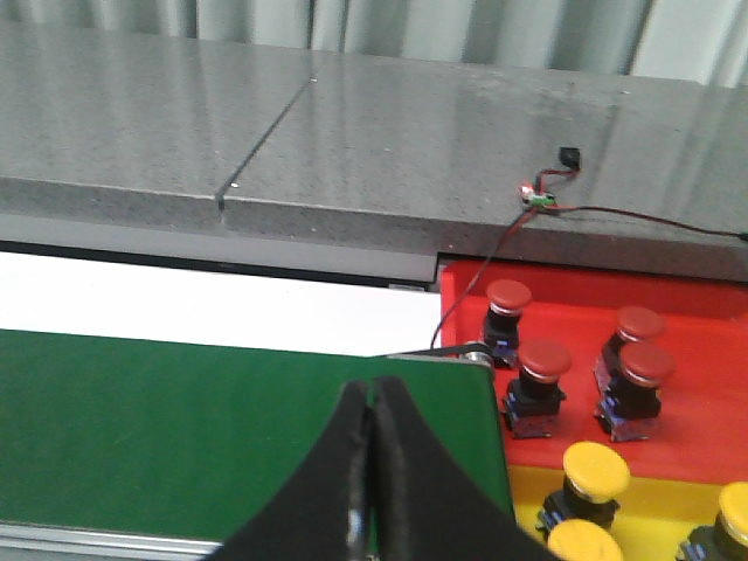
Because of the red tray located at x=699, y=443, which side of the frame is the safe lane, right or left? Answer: Left
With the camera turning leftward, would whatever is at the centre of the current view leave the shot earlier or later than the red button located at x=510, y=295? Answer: Later
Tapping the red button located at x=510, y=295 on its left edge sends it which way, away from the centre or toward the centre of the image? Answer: Away from the centre
